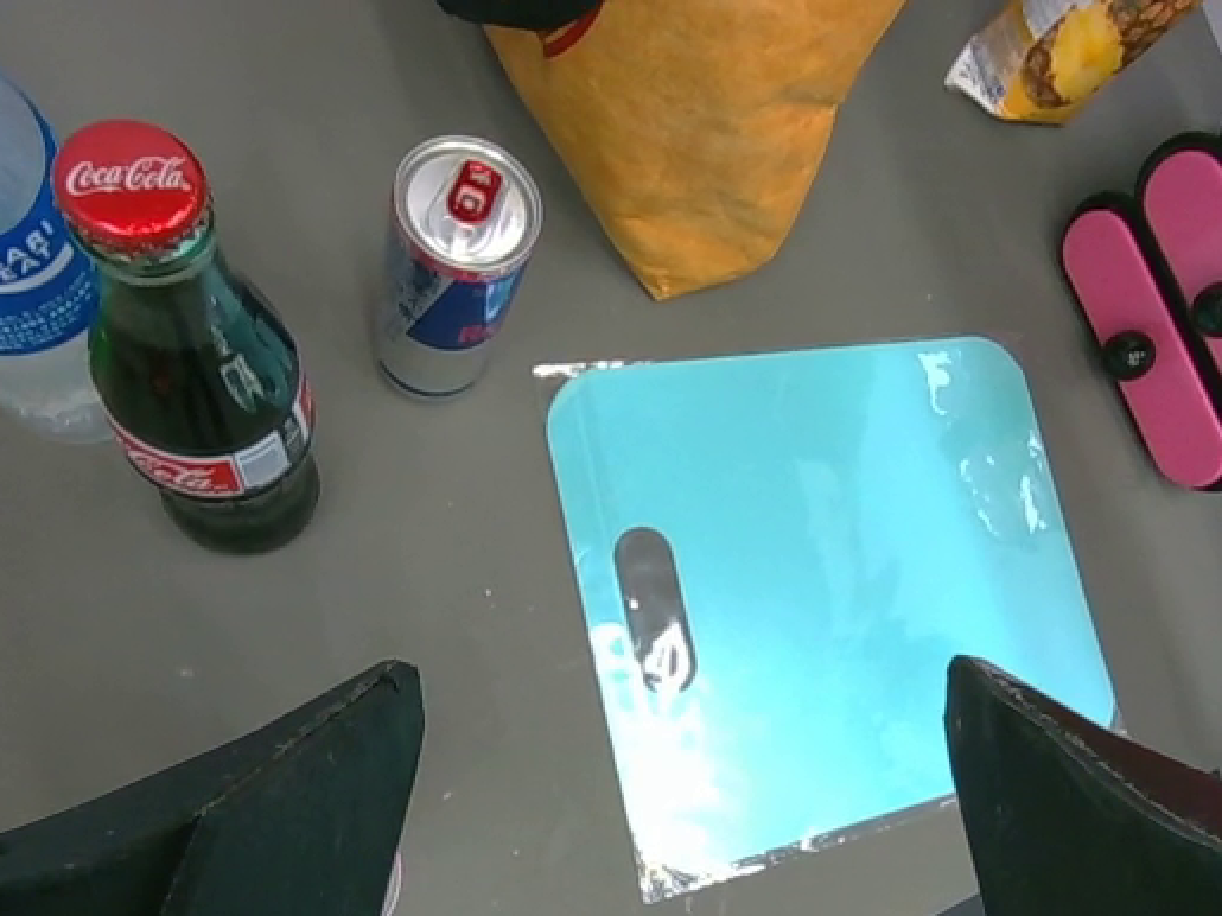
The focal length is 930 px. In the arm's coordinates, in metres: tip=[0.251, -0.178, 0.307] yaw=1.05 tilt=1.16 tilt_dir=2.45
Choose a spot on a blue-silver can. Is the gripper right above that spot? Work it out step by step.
Blue-silver can: pixel (454, 262)
Going straight down, the gripper lands at: (458, 761)
Gap right in the picture ~ -0.029 m
Gap up in the picture ~ 0.162 m
Picture right, in the arm's axes = (cos(yaw), sin(yaw)) = (cos(1.05), sin(1.05)) = (0.498, 0.867)
Picture up, in the arm's axes = (-sin(yaw), cos(yaw)) = (-0.867, 0.498)
Move = gap right * picture right + gap up * picture up = -0.029 * (0.498, 0.867) + 0.162 * (-0.867, 0.498) = (-0.155, 0.056) m
New position = tip + move = (0.251, -0.178) + (-0.155, 0.056) = (0.096, -0.122) m
Distance to move = sqrt((-0.155)**2 + 0.056**2) = 0.165 m
Lined up (within 0.02 m)? 0.165 >= 0.02, so no
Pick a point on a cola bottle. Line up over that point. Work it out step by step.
Cola bottle: pixel (188, 347)
Going straight down, the gripper lands at: (458, 761)
Gap right in the picture ~ -0.096 m
Gap up in the picture ~ 0.090 m
Picture right, in the arm's axes = (cos(yaw), sin(yaw)) = (cos(1.05), sin(1.05)) = (0.498, 0.867)
Picture up, in the arm's axes = (-sin(yaw), cos(yaw)) = (-0.867, 0.498)
Move = gap right * picture right + gap up * picture up = -0.096 * (0.498, 0.867) + 0.090 * (-0.867, 0.498) = (-0.126, -0.038) m
New position = tip + move = (0.251, -0.178) + (-0.126, -0.038) = (0.125, -0.216) m
Distance to move = sqrt((-0.126)**2 + (-0.038)**2) = 0.132 m
Lined up to begin with (within 0.02 m)? 0.132 >= 0.02, so no
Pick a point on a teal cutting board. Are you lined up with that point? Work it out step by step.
Teal cutting board: pixel (817, 596)
Going straight down, the gripper lands at: (458, 761)
Gap right in the picture ~ 0.181 m
Gap up in the picture ~ 0.089 m
Picture right, in the arm's axes = (cos(yaw), sin(yaw)) = (cos(1.05), sin(1.05)) = (0.498, 0.867)
Picture up, in the arm's axes = (-sin(yaw), cos(yaw)) = (-0.867, 0.498)
Move = gap right * picture right + gap up * picture up = 0.181 * (0.498, 0.867) + 0.089 * (-0.867, 0.498) = (0.013, 0.201) m
New position = tip + move = (0.251, -0.178) + (0.013, 0.201) = (0.264, 0.023) m
Distance to move = sqrt(0.013**2 + 0.201**2) = 0.201 m
Lined up (within 0.02 m)? 0.201 >= 0.02, so no
